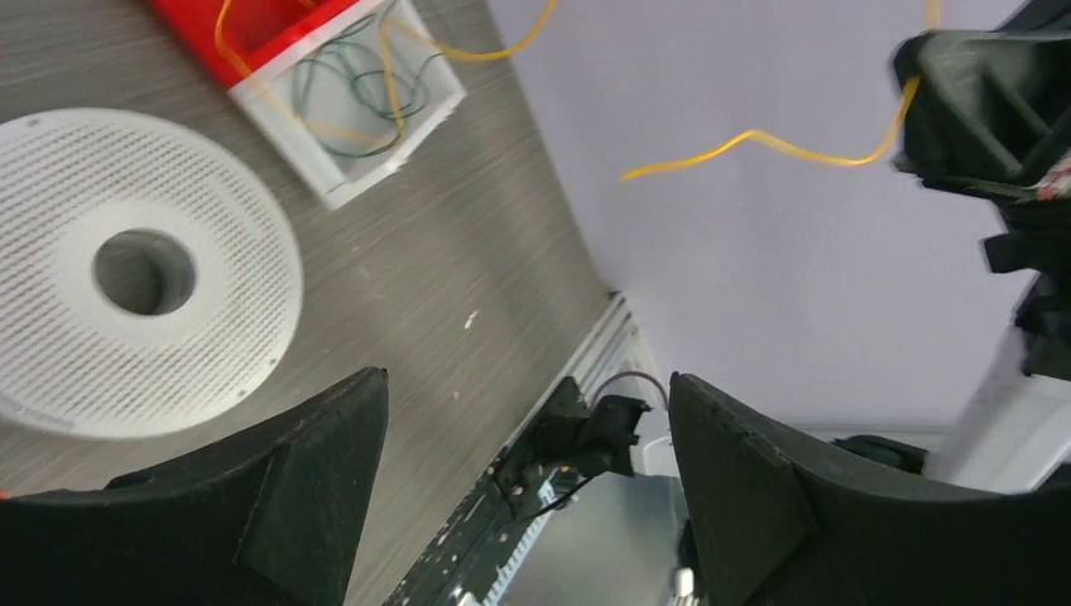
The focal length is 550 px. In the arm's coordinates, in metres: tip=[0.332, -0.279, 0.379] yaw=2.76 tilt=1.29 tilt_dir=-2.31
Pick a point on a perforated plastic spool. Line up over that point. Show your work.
Perforated plastic spool: at (113, 373)
Where the gripper would land: (159, 409)
Error right in the picture ≈ -0.026 m
Error up in the picture ≈ 0.020 m
Picture right, in the arm's axes = (cos(yaw), sin(yaw)) = (cos(2.76), sin(2.76)) = (-0.928, 0.372)
Picture up, in the arm's axes = (-sin(yaw), cos(yaw)) = (-0.372, -0.928)
Move = error right × picture right + error up × picture up = -0.026 × (-0.928, 0.372) + 0.020 × (-0.372, -0.928) = (0.017, -0.028) m
New position = tip + move = (0.332, -0.279) + (0.017, -0.028) = (0.349, -0.307) m
Distance to move = √(0.017² + (-0.028)²) = 0.033 m
Lined up already (within 0.02 m)? 0.033 ≥ 0.02, so no
